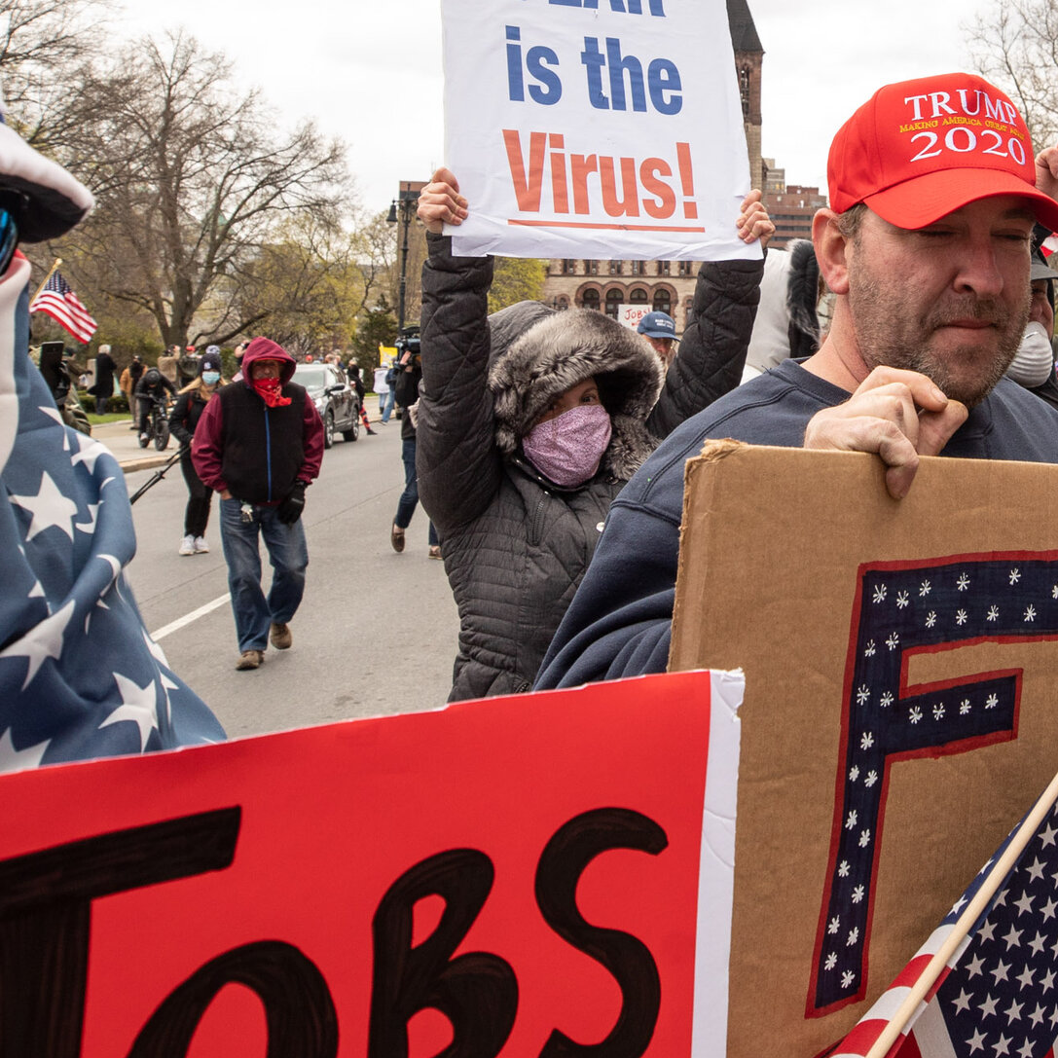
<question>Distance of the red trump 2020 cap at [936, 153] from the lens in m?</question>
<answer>1.39 m.</answer>
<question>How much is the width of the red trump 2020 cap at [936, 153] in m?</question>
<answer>0.17 m.</answer>
